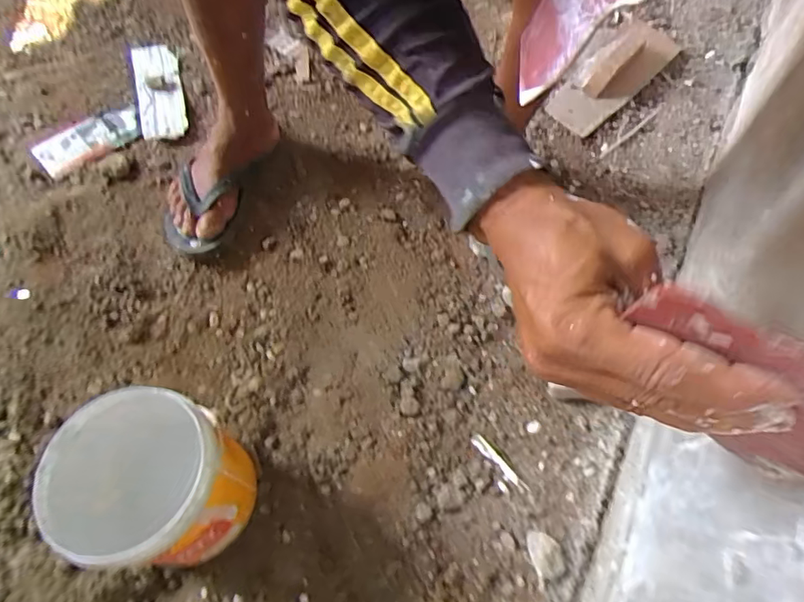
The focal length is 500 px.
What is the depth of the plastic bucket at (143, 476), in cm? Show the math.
Opposite edges: (33, 476), (257, 476)
Physical size ≈ 23.3 cm
Size in pixels = 257 - 33 = 224 px
Depth = focal length × physical size / size in pixels = 500 × 23.3 / 224 = 52.0 cm
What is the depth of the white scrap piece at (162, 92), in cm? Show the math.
Opposite edges: (154, 44), (167, 140)
Physical size ≈ 17.4 cm
Size in pixels = √((167 - 154)² + (140 - 44)²) = 97 px
Depth = focal length × physical size / size in pixels = 500 × 17.4 / 97 = 89.7 cm
